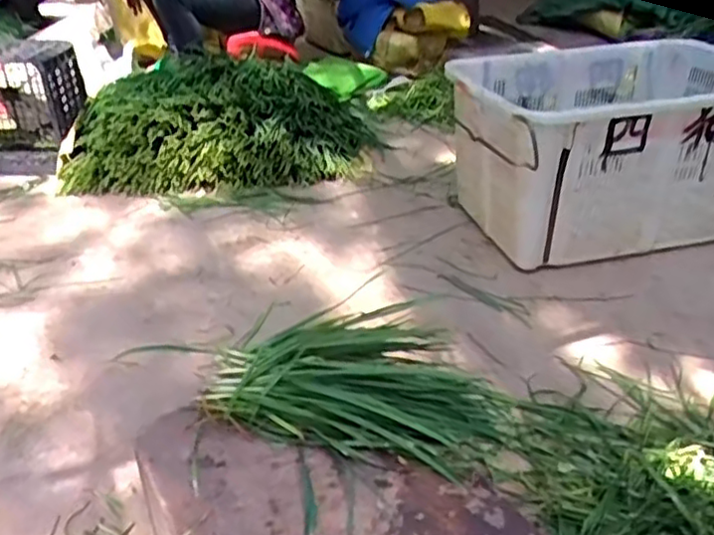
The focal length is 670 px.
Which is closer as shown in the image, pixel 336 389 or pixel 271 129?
pixel 336 389

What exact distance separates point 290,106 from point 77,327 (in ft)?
2.46

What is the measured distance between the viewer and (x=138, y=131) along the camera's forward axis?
163.2 cm

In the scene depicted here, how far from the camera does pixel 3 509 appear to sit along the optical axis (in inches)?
36.63

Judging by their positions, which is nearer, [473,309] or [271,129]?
[473,309]

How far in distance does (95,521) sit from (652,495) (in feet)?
2.42

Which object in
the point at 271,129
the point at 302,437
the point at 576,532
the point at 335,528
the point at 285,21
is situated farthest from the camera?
the point at 285,21

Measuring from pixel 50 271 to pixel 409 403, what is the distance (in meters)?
1.01

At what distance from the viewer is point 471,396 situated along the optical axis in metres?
0.78

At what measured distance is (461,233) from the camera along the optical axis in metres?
1.48

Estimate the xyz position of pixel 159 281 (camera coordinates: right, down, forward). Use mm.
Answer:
(-405, 30, 1381)

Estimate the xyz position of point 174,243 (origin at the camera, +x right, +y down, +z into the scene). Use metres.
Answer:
(-0.417, -0.056, 1.537)

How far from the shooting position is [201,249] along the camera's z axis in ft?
4.99

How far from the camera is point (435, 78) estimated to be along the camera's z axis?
183.2 cm

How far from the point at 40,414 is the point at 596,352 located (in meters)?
0.96

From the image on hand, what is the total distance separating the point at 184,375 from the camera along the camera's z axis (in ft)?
3.60

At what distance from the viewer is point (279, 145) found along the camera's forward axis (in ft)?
5.42

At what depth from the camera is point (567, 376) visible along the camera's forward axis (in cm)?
116.7

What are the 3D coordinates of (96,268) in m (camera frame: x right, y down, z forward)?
(-0.556, 0.003, 1.438)

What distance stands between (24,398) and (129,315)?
27.4cm

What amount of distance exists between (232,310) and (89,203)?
0.62 meters

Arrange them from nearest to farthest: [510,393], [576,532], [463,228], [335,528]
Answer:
[335,528], [576,532], [510,393], [463,228]
